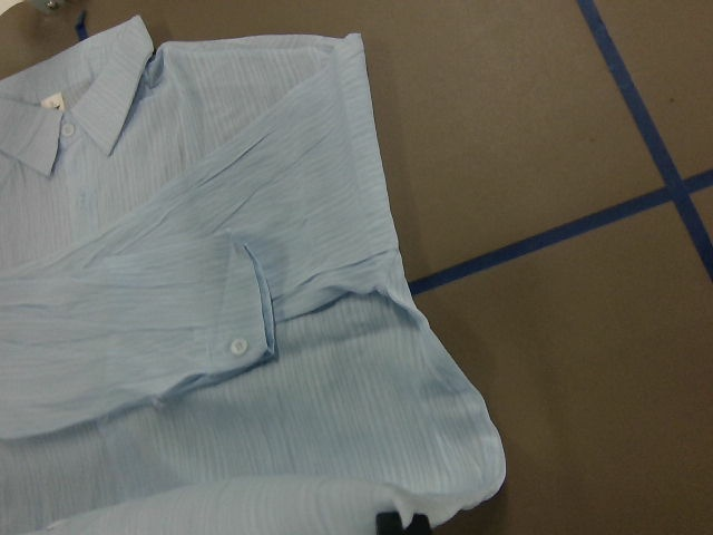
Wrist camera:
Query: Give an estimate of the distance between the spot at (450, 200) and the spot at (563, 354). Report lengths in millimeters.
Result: 128 mm
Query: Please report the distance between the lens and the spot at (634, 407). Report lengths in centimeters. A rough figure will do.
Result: 32 cm
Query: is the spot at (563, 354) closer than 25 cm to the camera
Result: no
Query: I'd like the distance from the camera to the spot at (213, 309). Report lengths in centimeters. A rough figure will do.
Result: 40 cm
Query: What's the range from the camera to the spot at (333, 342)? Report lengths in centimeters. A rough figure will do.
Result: 37 cm
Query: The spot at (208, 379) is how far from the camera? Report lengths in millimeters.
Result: 389 mm
